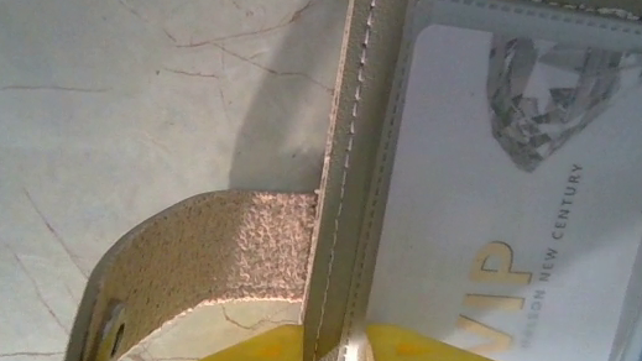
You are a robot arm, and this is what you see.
[request] If this picture were projected onto a screen, which side would the white card seen at column 537, row 203 be on for the audience in front: left or right? Answer in JSON.
[reply] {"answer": "right"}
[request] Sorting the image centre and the white card seen at column 537, row 203 by x descending, which comes first, the object or the centre? Answer in JSON.
[reply] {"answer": "the object"}
